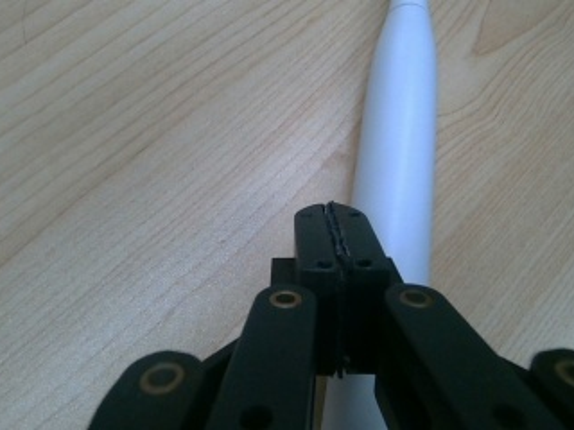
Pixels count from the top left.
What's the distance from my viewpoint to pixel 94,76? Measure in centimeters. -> 14.2 centimeters.
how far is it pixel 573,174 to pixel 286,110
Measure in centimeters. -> 11.1 centimeters.
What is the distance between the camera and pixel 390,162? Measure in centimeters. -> 12.6 centimeters.
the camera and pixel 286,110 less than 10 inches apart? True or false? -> True.
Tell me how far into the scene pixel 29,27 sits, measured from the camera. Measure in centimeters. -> 14.6 centimeters.
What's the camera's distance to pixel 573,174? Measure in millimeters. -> 146 millimeters.
